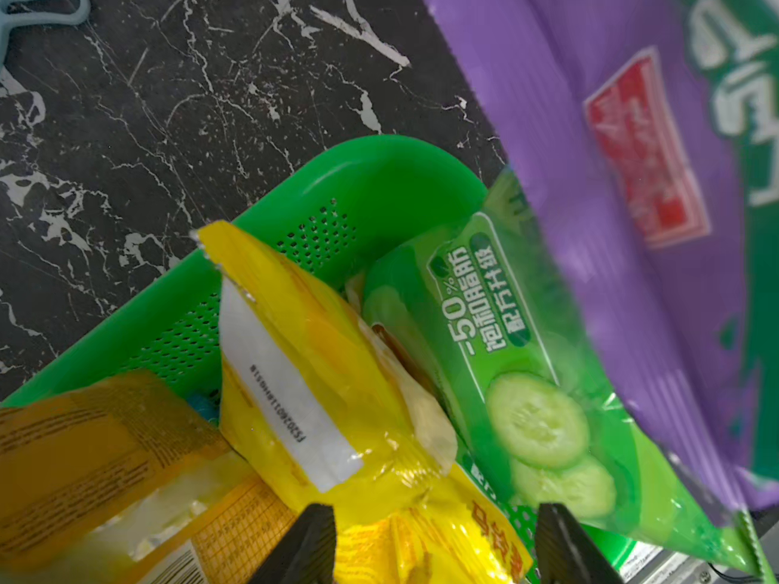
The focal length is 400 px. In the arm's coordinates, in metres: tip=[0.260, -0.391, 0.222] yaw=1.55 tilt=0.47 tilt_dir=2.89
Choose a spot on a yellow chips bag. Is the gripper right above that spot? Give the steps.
Yellow chips bag: at (346, 437)
Going straight down, the gripper lands at: (431, 482)
Gap right in the image: about -0.024 m
Gap up in the image: about 0.013 m
Image right, in the arm's axes = (cos(yaw), sin(yaw)) = (cos(1.55), sin(1.55)) = (0.021, 1.000)
Image up, in the arm's axes = (-sin(yaw), cos(yaw)) = (-1.000, 0.021)
Move = gap right * image right + gap up * image up = -0.024 * (0.021, 1.000) + 0.013 * (-1.000, 0.021) = (-0.014, -0.024) m
Goal = tip + move = (0.260, -0.391) + (-0.014, -0.024) = (0.246, -0.415) m
Length of the move = sqrt((-0.014)^2 + (-0.024)^2) = 0.028 m
Lined up (within 0.02 m)? 0.028 >= 0.02, so no
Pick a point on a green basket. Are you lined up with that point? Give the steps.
Green basket: at (378, 188)
Going straight down, the gripper lands at: (431, 482)
Gap right in the image: about -0.019 m
Gap up in the image: about 0.106 m
Image right, in the arm's axes = (cos(yaw), sin(yaw)) = (cos(1.55), sin(1.55)) = (0.021, 1.000)
Image up, in the arm's axes = (-sin(yaw), cos(yaw)) = (-1.000, 0.021)
Move = gap right * image right + gap up * image up = -0.019 * (0.021, 1.000) + 0.106 * (-1.000, 0.021) = (-0.106, -0.017) m
Goal = tip + move = (0.260, -0.391) + (-0.106, -0.017) = (0.154, -0.408) m
Length of the move = sqrt((-0.106)^2 + (-0.017)^2) = 0.107 m
Lined up (within 0.02 m)? 0.107 >= 0.02, so no
